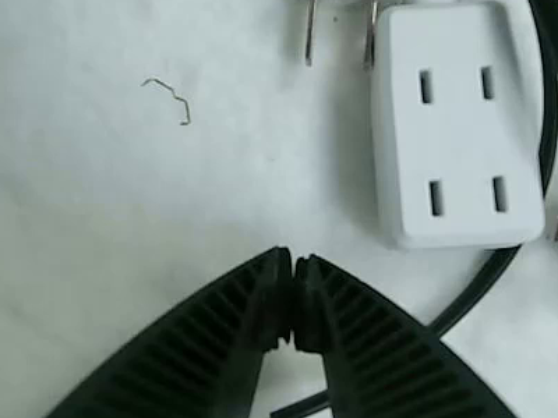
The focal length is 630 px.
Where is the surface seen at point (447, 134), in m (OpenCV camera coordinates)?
(0.033, -0.015, 0.124)

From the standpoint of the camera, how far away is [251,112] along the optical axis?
0.474 ft

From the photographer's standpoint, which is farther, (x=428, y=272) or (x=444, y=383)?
(x=428, y=272)

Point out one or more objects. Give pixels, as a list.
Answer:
- bent wire scrap [187, 109]
- cut cord stub [290, 414]

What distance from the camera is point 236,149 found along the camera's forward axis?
144 millimetres

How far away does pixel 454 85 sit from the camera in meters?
0.125

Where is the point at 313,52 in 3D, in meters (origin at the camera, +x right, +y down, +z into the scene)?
(0.008, -0.036, 0.145)

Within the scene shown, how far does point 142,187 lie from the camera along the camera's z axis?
0.143m

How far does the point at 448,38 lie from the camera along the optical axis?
126 millimetres

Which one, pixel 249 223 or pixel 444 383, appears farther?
pixel 249 223

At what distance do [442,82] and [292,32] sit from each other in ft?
0.130

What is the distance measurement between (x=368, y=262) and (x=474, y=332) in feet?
0.094

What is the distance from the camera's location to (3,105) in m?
0.146

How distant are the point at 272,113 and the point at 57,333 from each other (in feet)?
0.222

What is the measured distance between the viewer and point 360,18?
145mm

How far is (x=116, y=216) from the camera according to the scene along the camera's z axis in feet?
0.470

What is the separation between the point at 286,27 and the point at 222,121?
2.7 centimetres
